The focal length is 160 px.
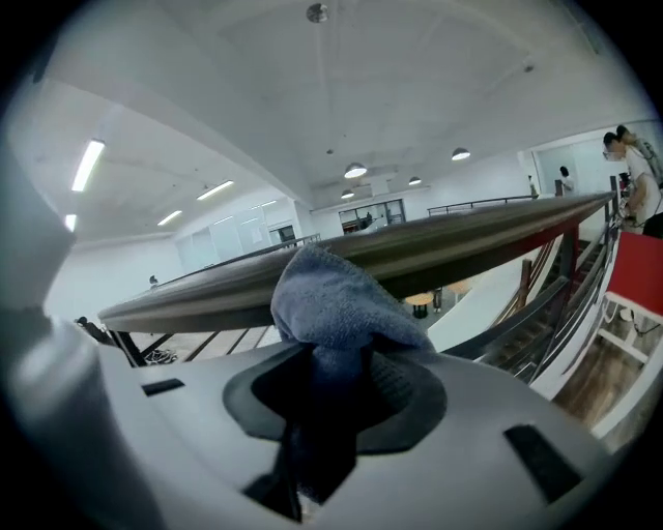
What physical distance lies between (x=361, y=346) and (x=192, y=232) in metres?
7.331

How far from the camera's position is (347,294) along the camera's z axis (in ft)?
0.312

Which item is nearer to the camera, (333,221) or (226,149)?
(226,149)

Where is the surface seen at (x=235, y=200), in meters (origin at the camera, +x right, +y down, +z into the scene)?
(-3.423, -2.173, 4.899)

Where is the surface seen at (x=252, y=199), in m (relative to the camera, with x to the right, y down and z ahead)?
(-2.779, -2.170, 4.961)

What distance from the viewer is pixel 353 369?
92 mm

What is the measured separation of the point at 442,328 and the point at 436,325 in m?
0.110

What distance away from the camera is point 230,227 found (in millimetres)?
4991

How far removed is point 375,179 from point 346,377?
23.207 feet

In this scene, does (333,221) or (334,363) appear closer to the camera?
(334,363)

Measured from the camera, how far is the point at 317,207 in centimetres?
753.1

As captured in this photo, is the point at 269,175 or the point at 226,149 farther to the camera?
the point at 269,175

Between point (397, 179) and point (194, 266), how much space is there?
9.279m

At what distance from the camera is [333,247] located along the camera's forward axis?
5.23 inches

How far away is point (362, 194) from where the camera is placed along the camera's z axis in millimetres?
7059

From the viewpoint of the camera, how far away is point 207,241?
5.020 metres

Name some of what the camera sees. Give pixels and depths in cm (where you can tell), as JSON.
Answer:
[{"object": "bunched blue terry cloth", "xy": [334, 303], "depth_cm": 9.3}, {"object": "long dark wooden handrail", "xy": [471, 241]}]

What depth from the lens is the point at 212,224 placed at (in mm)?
4912
